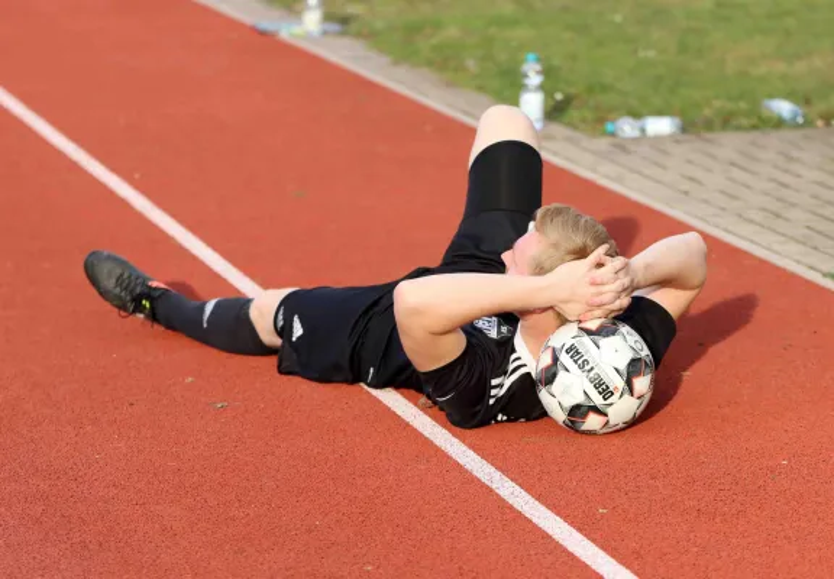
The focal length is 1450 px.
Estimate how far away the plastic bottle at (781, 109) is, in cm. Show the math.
Edges: (764, 99), (803, 123)
True size: about 38.0 cm
Apparent size = sqrt((803 - 764)^2 + (123 - 99)^2) = 46 px
Depth = focal length * true size / apparent size = 1450 * 38.0 / 46 = 1197.8 cm
